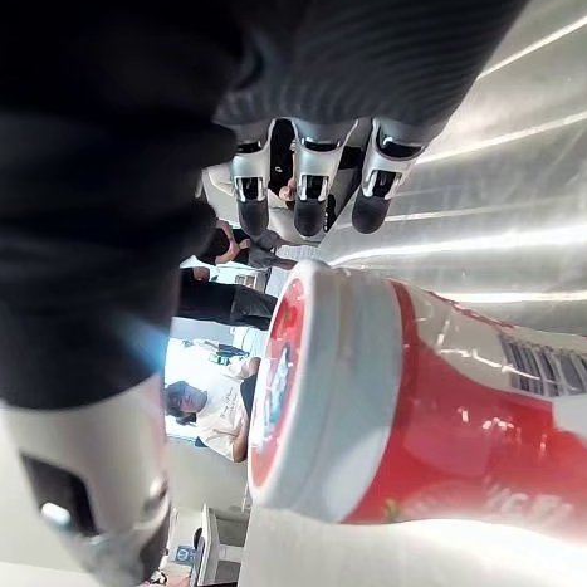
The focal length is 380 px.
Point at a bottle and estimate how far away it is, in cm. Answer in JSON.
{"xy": [406, 405], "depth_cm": 7.0}
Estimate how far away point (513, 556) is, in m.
0.146
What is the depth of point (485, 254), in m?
0.194
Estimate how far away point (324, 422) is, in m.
0.069
